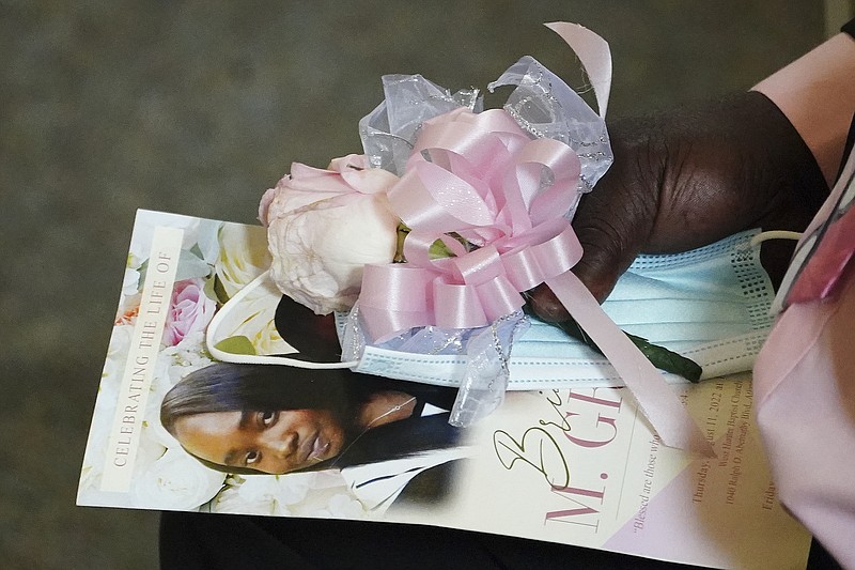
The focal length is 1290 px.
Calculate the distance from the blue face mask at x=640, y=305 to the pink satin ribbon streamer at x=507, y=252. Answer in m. 0.067
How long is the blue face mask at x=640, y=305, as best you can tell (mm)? 161
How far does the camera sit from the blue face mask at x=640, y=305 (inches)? 19.6
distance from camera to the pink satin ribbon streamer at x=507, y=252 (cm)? 46.0
